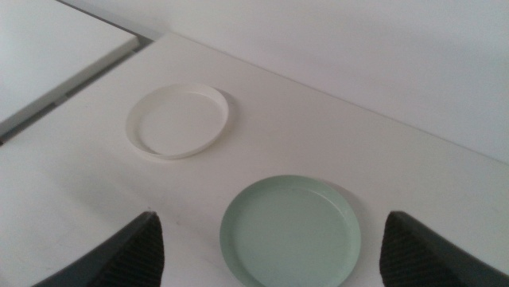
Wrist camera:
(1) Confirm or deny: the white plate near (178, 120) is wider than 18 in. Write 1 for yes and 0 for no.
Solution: 0
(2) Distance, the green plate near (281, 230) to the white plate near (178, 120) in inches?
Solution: Around 11 in.
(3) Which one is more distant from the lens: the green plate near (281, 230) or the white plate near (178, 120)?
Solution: The white plate.
